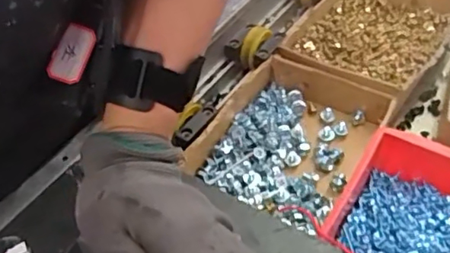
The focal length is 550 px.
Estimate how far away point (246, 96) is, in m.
0.528
